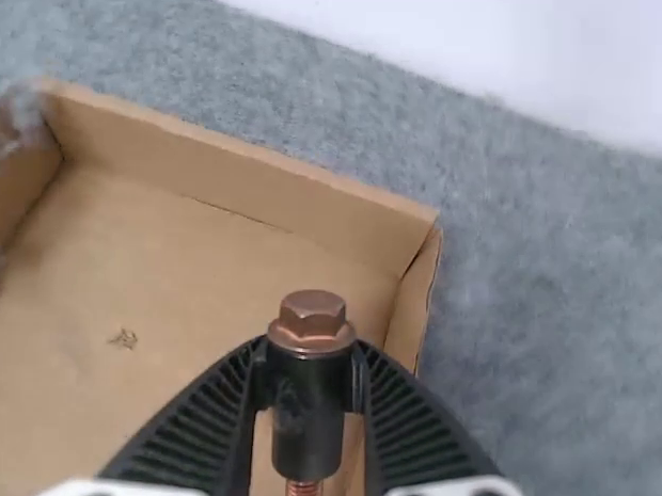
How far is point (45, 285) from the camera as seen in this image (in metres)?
0.25

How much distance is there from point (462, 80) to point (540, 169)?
81 mm

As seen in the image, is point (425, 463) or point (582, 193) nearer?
point (425, 463)

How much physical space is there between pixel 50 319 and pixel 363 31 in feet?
0.85

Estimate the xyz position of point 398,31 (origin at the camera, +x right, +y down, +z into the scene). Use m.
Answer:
(0.045, -0.144, 0.322)

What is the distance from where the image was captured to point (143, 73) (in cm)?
31.2

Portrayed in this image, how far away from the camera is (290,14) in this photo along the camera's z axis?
13.28 inches

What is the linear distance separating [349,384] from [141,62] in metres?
0.28

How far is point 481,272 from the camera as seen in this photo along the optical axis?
289 millimetres

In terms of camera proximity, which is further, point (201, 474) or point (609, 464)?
point (609, 464)

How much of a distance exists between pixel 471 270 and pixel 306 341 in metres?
0.20

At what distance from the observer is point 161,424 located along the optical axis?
0.289ft

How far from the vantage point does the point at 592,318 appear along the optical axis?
293mm

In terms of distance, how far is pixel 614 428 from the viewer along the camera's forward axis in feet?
0.90

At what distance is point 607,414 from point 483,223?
0.422ft

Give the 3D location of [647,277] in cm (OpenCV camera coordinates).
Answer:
(20.0, 1.9, 30.8)

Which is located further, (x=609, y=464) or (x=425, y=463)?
(x=609, y=464)

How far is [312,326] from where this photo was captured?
112 millimetres

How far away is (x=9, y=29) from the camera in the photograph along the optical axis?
0.31m

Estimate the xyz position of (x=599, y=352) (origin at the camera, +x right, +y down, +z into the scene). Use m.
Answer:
(0.158, 0.061, 0.287)

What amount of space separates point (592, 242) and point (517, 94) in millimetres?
112
